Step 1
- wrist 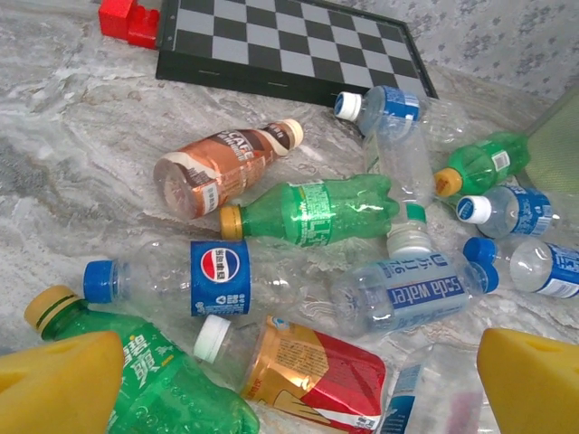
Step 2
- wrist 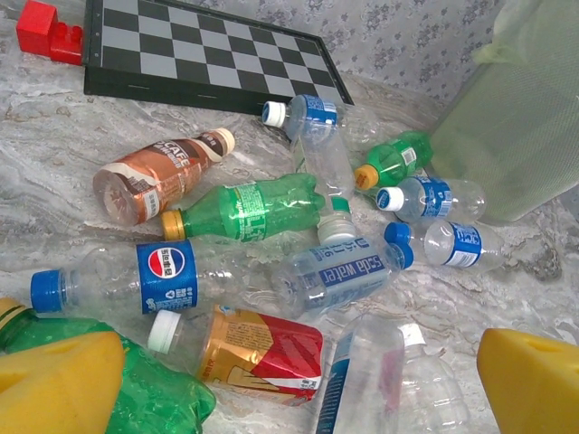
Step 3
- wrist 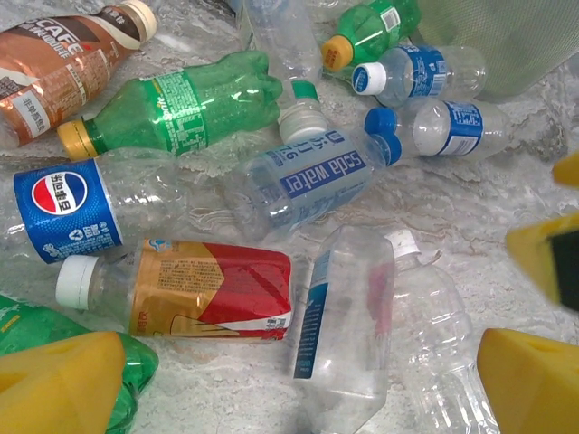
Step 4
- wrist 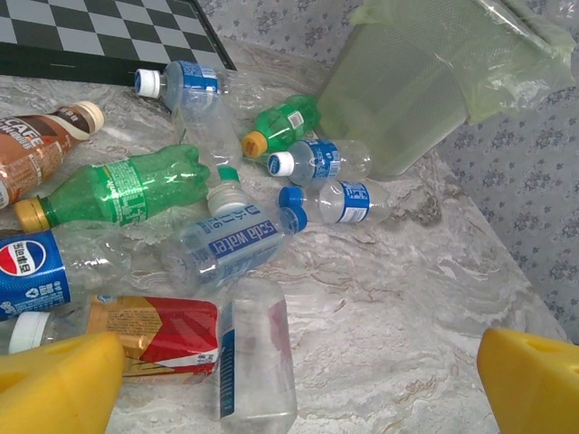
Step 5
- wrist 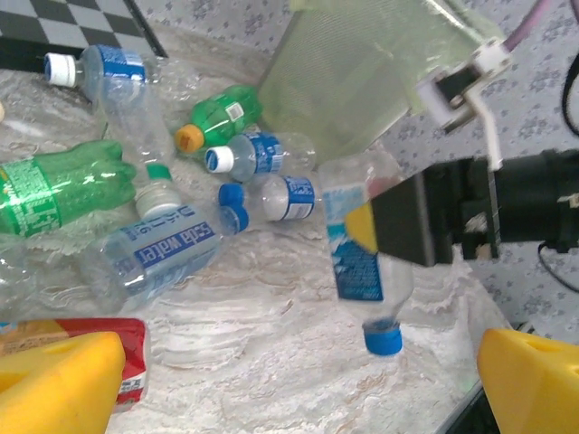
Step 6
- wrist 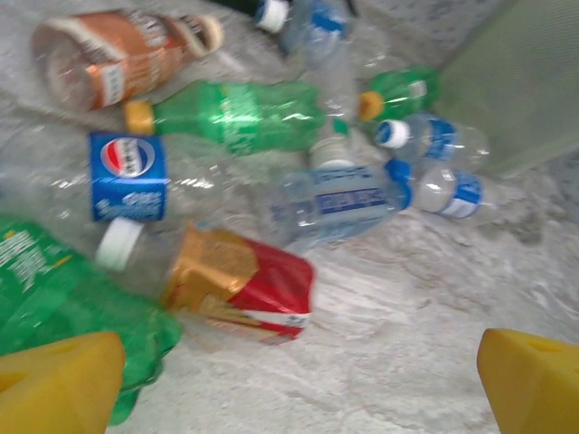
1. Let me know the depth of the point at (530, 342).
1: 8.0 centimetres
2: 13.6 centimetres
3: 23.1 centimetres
1
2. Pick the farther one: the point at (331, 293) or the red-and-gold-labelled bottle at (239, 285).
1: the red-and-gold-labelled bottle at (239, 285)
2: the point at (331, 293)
2
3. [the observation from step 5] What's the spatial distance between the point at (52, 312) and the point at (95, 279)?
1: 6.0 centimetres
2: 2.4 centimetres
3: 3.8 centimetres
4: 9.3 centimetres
3
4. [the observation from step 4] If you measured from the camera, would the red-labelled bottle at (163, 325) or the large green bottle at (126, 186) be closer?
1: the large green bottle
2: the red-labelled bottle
2
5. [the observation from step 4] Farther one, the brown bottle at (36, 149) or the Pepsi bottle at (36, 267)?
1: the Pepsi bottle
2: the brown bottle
2
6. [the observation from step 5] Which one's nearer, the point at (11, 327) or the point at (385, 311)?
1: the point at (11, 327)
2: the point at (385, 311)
1
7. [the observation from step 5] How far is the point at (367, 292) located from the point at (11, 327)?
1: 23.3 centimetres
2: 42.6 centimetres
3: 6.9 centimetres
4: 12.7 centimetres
1
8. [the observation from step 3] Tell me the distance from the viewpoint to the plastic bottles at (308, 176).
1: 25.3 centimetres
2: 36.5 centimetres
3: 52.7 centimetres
1
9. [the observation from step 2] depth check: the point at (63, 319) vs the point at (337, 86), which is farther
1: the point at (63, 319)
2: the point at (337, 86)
2
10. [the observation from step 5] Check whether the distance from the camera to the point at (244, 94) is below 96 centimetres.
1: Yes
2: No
1
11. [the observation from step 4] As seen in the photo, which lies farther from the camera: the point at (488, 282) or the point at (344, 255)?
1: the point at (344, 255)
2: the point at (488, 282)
2
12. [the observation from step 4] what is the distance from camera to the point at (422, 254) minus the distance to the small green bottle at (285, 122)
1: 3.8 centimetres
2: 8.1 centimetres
2
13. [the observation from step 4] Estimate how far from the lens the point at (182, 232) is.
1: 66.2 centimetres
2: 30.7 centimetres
2
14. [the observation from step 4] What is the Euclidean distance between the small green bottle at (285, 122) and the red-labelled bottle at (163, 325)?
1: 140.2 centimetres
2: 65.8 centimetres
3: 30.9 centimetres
3
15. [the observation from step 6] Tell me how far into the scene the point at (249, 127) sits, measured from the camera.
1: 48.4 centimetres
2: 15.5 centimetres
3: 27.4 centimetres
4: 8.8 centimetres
3
